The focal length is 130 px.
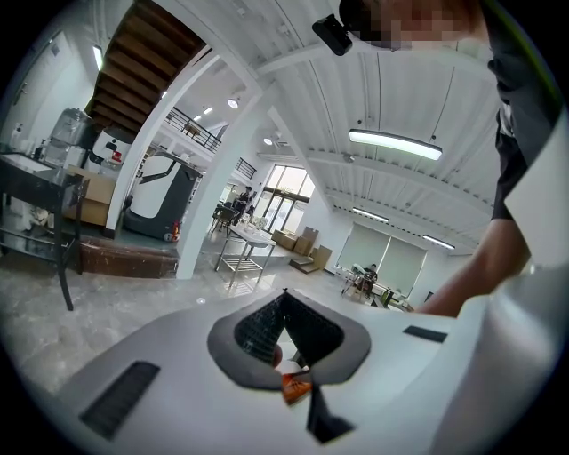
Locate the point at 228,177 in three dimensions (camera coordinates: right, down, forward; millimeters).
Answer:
(-648, -555, 1495)

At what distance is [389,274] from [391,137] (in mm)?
4560

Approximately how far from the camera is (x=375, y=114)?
1.22 meters

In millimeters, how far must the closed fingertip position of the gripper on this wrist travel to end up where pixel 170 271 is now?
1794

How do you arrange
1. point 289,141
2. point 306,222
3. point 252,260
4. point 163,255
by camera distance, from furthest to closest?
1. point 306,222
2. point 252,260
3. point 289,141
4. point 163,255

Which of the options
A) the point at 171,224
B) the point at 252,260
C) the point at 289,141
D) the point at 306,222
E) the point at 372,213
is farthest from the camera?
the point at 306,222

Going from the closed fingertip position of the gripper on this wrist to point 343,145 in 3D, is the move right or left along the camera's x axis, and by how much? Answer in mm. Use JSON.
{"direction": "right", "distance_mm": 1067}

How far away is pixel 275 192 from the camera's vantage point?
5560 millimetres

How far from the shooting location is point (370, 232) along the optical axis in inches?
168.95

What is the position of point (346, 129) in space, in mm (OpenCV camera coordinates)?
(973, -1465, 1720)

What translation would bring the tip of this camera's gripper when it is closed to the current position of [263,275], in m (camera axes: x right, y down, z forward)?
(-0.413, 1.020, 2.530)

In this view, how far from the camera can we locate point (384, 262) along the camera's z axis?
3968 mm

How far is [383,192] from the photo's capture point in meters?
2.83

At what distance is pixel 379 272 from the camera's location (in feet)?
13.12

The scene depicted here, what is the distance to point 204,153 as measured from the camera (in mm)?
5427

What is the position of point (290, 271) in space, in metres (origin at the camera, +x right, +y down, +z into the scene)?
(0.195, 1.349, 3.661)

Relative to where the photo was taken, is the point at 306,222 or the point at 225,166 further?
the point at 306,222

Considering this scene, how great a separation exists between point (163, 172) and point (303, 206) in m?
4.46

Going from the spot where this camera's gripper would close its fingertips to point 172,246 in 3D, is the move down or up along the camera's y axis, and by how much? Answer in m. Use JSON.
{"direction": "down", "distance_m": 0.237}

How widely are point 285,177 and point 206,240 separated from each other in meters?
4.17

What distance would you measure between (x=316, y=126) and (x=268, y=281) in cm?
295.0

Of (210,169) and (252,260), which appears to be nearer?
(210,169)

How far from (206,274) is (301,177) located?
15.321 feet

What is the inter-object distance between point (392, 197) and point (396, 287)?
3.22 metres

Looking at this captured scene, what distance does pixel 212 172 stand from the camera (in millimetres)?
1345

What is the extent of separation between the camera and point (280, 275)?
302.9 centimetres

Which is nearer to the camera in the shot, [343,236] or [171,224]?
[171,224]
